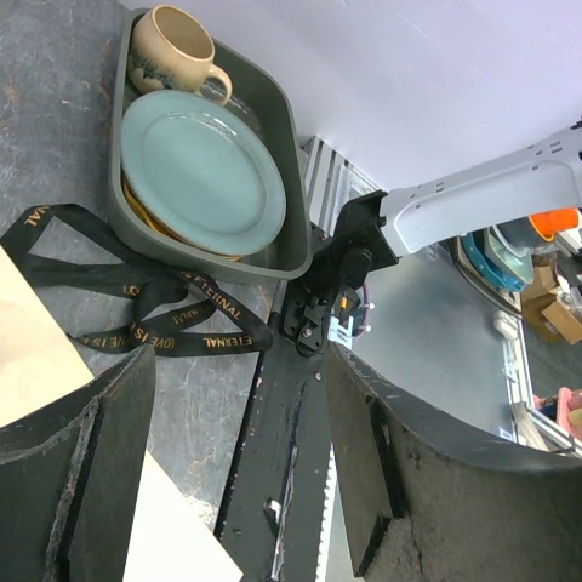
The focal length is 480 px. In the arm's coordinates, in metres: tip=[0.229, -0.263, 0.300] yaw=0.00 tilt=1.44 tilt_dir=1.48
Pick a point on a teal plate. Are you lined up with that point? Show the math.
Teal plate: at (198, 169)
Going straight down, the gripper lands at: (39, 481)
Error right in the picture ≈ 0.101 m
Error up in the picture ≈ 0.352 m
Picture right, in the arm's axes = (cos(yaw), sin(yaw)) = (cos(0.00), sin(0.00)) = (1.000, 0.000)
Picture up, in the arm's axes = (-sin(yaw), cos(yaw)) = (0.000, 1.000)
Move = error right · picture right + error up · picture up = 0.101 · (1.000, 0.000) + 0.352 · (0.000, 1.000) = (0.101, 0.352) m
Target = tip + move = (0.229, -0.263) + (0.101, 0.352) = (0.330, 0.089) m
Distance to move = √(0.101² + 0.352²) = 0.366 m
Lined up (within 0.02 m)? 0.366 ≥ 0.02, so no
